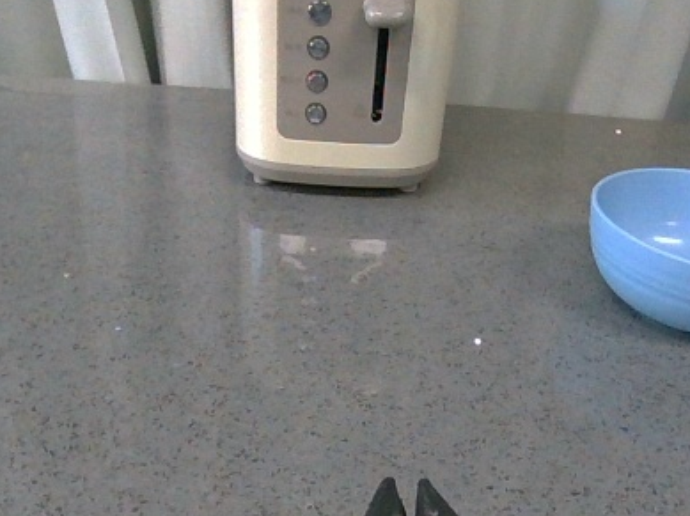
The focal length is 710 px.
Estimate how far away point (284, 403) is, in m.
0.32
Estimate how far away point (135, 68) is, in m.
0.73
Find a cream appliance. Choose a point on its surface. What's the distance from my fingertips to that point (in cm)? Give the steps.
Where the fingertips would meet: at (391, 505), depth ≈ 10.2 cm
Cream appliance: at (343, 4), depth ≈ 43.1 cm
Forward = object depth − fingertip depth = 43.1 − 10.2 = 32.9 cm
Right of the fingertips ≈ -0.1 cm
Down from the fingertips ≈ -23.7 cm
Distance = √(forward² + right² + down²) = √(32.9² + (-0.1)² + (-23.7)²) = 40.5 cm
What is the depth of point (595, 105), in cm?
71.7
